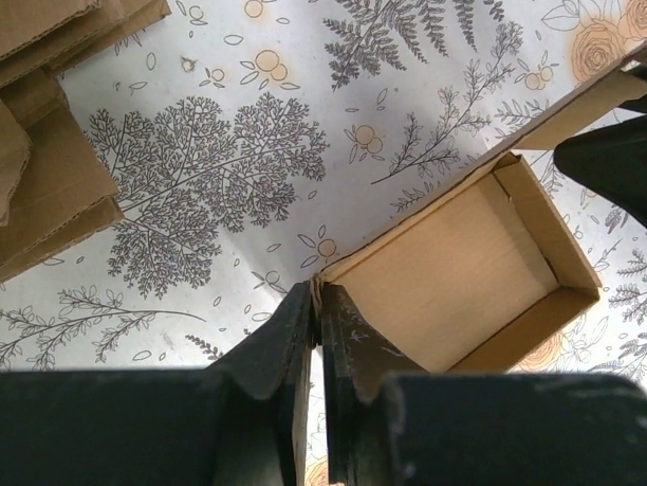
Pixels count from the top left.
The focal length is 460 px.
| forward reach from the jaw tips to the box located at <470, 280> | 0.06 metres |
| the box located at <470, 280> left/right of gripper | right |
